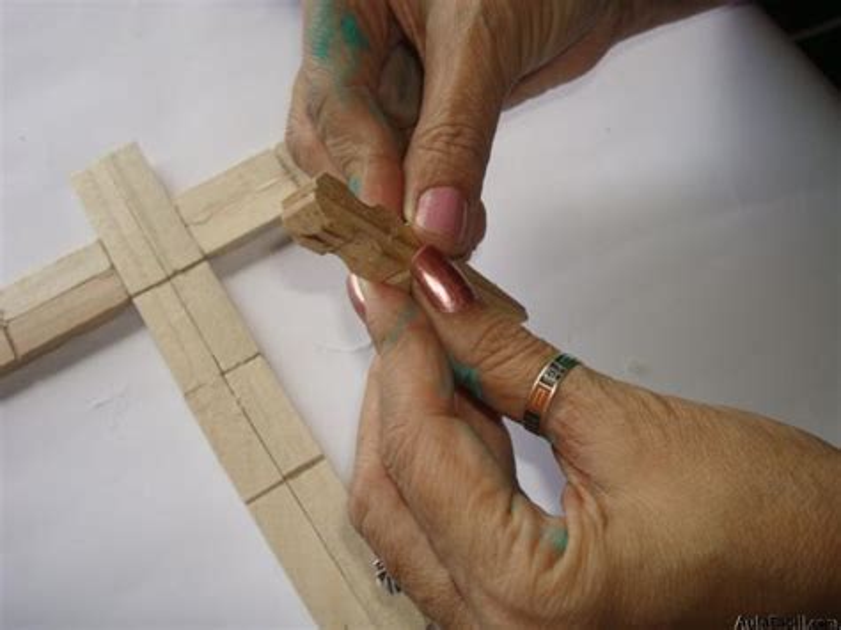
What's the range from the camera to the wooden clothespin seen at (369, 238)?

around 308 mm

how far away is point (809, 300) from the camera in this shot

around 430 mm

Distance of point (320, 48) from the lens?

around 373 mm

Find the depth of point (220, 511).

around 418 mm

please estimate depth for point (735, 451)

around 309 mm

